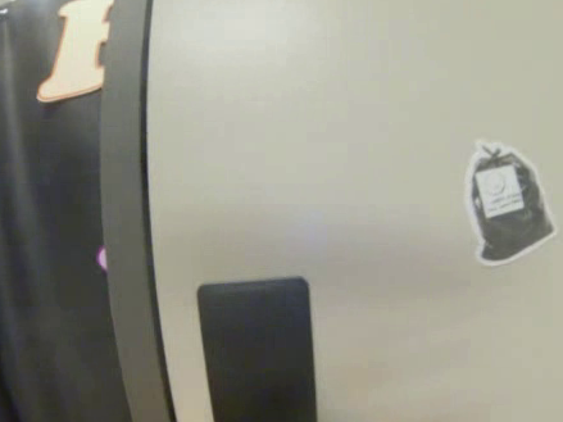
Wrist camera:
Q1. The dark bag-shaped sticker at pixel (508, 203) is less than 100 mm from camera, true? Return a boolean.
A1. False

Q2. Distance from camera to the point at (323, 53): does it exceed 300 mm? Return a boolean.
A2. False

Q3. Kindly provide the distance between the dark bag-shaped sticker at pixel (508, 203) and the point at (257, 312). I need it in mm. Digits only.
A3. 97

Q4. Tell me how far into the scene the shoe cabinet door at pixel (414, 114) sits, measured from the camera. I need it in mm. Digits only.
A4. 134

Q5. How far is the point at (259, 60) from me, looking through this camera? I need it in mm. Digits only.
A5. 132

Q6. From the camera, how far is the point at (548, 411)? I need it in mm. Digits only.
A6. 130

Q7. Does the point at (257, 312) lie beyond 80 mm of the camera? Return a boolean.
A7. True

Q8. depth of the point at (507, 348)
I need it in mm. Digits only.
A8. 129

